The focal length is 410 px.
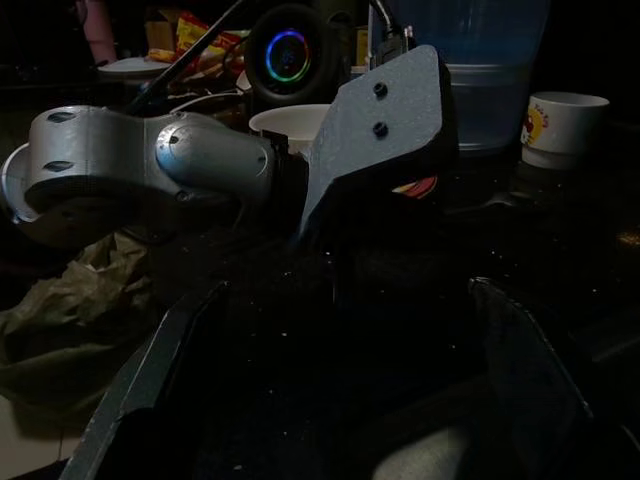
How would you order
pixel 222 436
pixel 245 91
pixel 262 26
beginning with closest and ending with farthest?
pixel 222 436 < pixel 262 26 < pixel 245 91

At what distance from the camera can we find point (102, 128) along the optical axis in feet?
0.627

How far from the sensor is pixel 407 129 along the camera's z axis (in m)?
0.161

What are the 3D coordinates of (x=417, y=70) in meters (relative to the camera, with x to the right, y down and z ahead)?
(0.041, -0.067, 0.167)

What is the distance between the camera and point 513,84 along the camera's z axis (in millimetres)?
519

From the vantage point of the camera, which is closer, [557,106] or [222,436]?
[222,436]

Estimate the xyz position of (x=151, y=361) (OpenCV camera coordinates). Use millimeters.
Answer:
(-31, 24, 73)

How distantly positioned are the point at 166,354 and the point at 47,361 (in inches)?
49.27

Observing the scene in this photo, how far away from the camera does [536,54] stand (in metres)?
0.535

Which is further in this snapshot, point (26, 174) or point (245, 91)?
point (245, 91)

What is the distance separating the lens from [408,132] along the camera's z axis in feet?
0.526

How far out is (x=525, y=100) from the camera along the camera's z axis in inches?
21.99

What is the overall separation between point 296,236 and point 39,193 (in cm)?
12.6

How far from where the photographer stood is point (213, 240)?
346mm

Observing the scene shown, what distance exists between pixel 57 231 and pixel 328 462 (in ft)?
0.580

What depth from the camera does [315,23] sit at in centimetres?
59.6

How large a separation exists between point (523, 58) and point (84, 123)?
0.535 metres

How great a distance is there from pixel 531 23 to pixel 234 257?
485mm

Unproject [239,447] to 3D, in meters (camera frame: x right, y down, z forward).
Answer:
(-0.037, 0.099, 0.183)

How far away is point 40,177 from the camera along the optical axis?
0.587 feet

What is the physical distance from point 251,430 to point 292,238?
103 millimetres

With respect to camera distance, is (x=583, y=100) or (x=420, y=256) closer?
(x=420, y=256)

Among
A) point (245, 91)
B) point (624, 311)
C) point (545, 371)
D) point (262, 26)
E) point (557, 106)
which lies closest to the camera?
point (545, 371)
